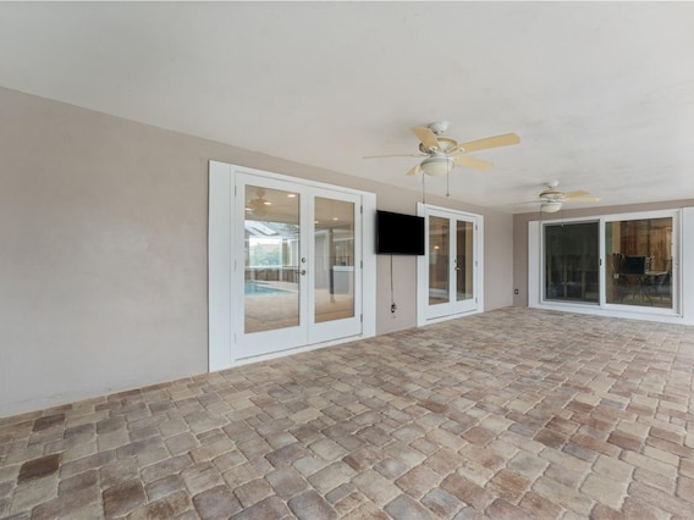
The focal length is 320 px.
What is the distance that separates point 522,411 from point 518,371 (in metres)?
0.98

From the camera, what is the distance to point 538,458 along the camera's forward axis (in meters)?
1.93

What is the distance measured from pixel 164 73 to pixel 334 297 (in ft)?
10.4

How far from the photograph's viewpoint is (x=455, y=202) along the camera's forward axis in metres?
6.49

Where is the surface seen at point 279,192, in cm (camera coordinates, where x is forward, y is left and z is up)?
(399, 82, 83)

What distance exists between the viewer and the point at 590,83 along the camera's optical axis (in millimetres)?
2200

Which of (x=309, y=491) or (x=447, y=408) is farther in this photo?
(x=447, y=408)

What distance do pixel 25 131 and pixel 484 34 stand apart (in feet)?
10.9

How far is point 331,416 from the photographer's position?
8.14 feet

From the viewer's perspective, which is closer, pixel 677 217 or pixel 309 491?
pixel 309 491

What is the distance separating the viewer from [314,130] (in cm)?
311

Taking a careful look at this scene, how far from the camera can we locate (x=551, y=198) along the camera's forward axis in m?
5.16

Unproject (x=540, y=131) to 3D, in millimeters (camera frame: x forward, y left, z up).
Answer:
(2999, -1824, 1210)

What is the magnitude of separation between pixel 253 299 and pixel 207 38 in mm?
2594

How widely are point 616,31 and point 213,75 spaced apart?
240 centimetres

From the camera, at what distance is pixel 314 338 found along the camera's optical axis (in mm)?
4349

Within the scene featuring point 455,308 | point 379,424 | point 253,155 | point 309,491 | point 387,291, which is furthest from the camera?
point 455,308

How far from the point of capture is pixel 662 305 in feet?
20.4

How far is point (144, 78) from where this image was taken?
2287mm

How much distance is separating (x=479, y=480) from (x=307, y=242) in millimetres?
3126

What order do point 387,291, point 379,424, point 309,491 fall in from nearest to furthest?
point 309,491
point 379,424
point 387,291

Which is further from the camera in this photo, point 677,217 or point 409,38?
point 677,217

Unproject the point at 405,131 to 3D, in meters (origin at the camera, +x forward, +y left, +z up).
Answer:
(3.04, -0.55, 1.21)
